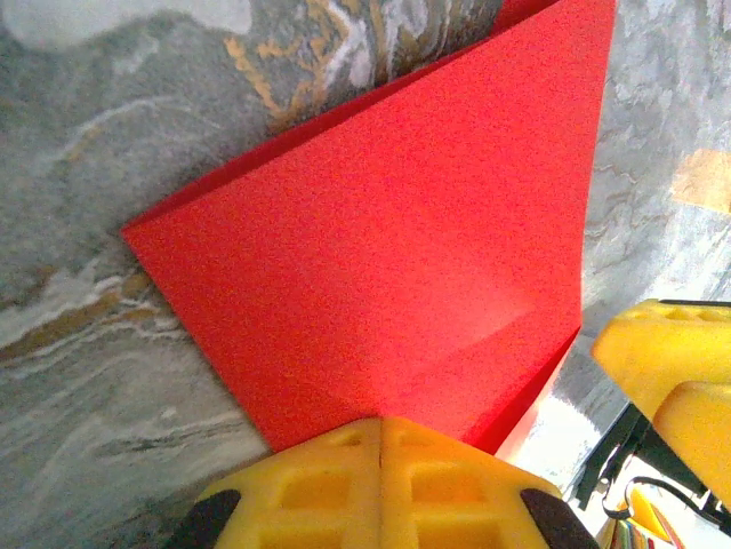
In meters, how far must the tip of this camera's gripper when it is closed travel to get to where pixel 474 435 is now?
0.04

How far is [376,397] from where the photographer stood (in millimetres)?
86

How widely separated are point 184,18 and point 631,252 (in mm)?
197

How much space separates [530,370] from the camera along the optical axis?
13.6 centimetres

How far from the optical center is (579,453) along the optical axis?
1.013 feet

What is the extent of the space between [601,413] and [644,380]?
0.552ft

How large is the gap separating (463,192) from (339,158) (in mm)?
29

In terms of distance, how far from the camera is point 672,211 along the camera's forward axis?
215mm

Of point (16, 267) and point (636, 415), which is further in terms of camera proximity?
point (636, 415)

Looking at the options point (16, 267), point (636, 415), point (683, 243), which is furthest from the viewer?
point (636, 415)

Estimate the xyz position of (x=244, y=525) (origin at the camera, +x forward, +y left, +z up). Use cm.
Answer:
(5.6, 1.6, -3.1)

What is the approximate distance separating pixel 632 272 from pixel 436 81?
0.18 m

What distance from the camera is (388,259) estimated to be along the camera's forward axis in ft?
0.24

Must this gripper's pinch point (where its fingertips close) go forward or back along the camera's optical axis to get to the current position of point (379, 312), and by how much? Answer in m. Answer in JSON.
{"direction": "back", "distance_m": 0.017}

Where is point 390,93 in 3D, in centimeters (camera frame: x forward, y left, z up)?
(6.1, -0.3, 2.5)

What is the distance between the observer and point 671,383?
15.3 cm

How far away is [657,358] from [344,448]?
0.13m

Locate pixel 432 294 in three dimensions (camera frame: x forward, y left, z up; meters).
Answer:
(0.085, -0.012, -0.004)

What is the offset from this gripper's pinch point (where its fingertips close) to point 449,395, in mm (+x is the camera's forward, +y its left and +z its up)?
(13, -17, 7)

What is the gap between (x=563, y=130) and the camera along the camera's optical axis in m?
0.09

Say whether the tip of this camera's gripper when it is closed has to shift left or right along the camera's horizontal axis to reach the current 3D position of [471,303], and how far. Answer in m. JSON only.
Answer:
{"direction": "right", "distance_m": 0.020}

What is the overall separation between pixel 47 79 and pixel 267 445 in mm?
60

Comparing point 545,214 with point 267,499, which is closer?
point 267,499

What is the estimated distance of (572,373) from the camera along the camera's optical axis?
0.20 m

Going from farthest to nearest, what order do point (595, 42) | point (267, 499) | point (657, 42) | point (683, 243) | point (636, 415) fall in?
point (636, 415), point (683, 243), point (657, 42), point (595, 42), point (267, 499)

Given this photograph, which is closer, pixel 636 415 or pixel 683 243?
pixel 683 243

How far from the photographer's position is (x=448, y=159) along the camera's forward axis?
72 millimetres
